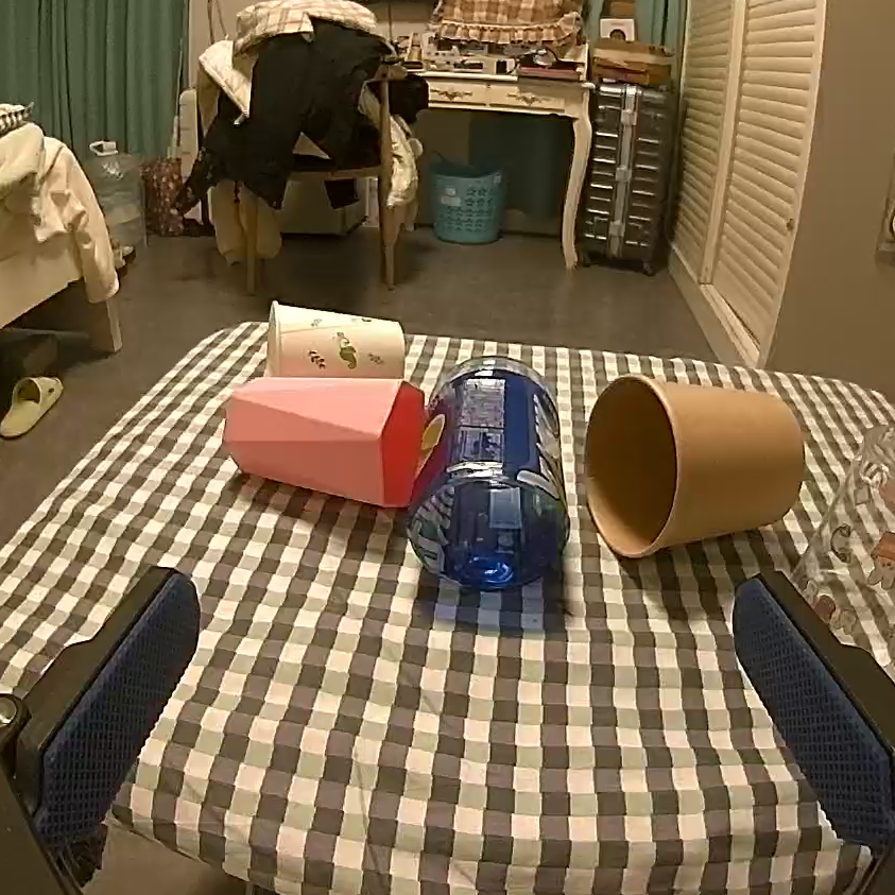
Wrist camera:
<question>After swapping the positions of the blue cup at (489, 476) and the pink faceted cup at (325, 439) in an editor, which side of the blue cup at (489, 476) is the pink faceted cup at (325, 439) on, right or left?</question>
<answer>right</answer>
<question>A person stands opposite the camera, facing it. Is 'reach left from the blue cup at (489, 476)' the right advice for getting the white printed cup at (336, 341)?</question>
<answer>no</answer>
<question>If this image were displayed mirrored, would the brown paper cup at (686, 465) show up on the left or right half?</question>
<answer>left</answer>
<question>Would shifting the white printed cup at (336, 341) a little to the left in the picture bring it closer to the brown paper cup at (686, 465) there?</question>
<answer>no</answer>
